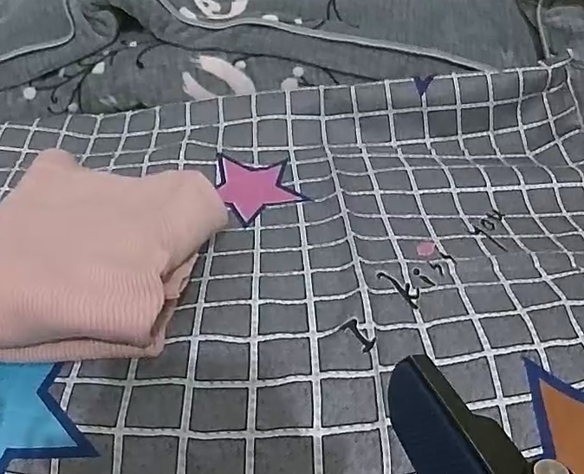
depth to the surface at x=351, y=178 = 23 inches
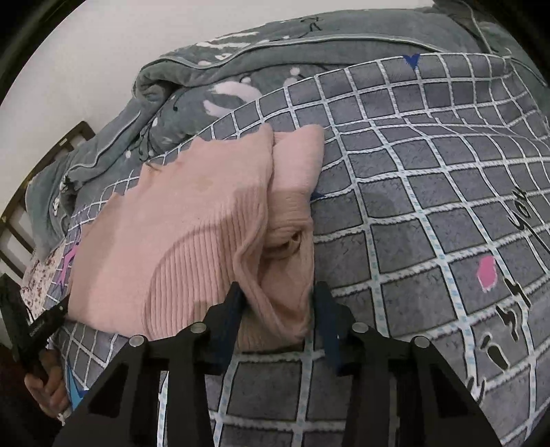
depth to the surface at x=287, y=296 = 4 inches
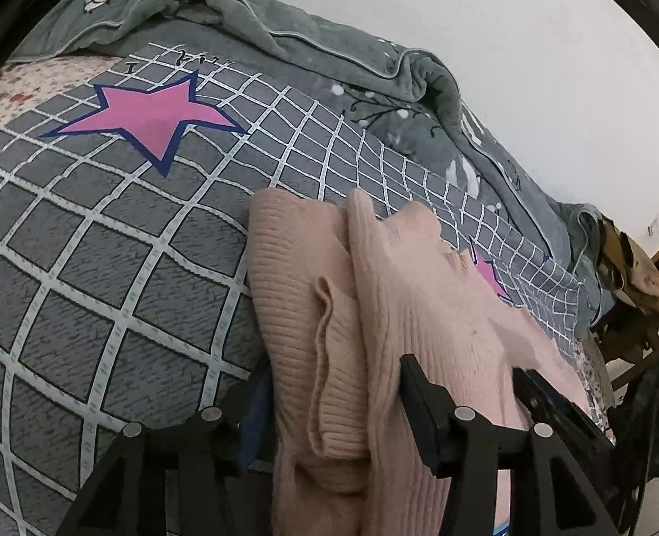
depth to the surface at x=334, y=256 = 5 inches
